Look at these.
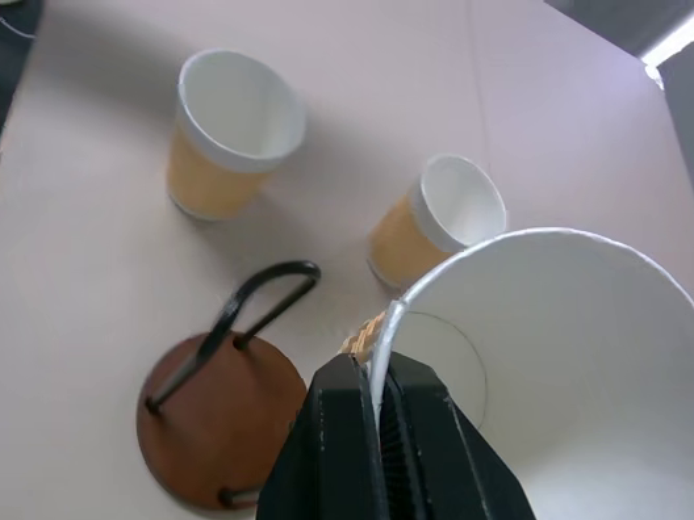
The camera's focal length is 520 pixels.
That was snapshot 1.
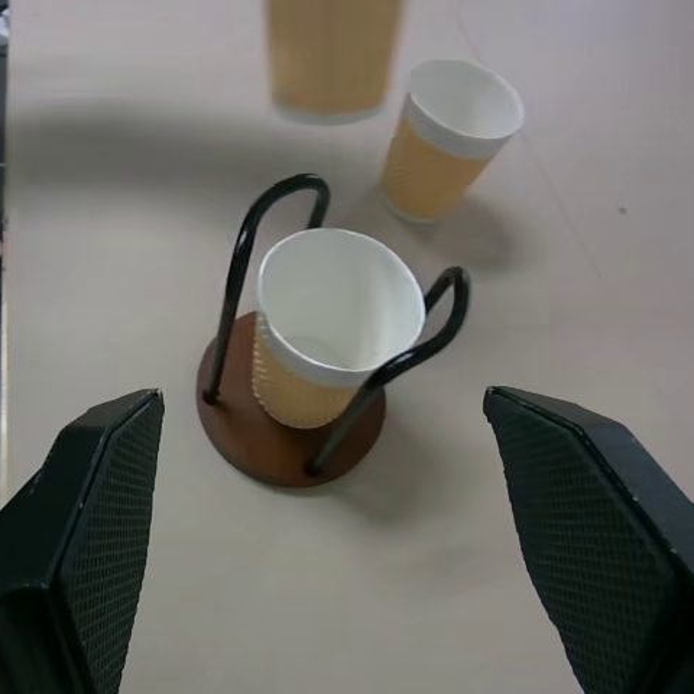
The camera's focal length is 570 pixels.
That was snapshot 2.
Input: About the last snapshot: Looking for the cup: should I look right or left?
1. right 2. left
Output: 1
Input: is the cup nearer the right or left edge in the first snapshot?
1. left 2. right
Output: 1
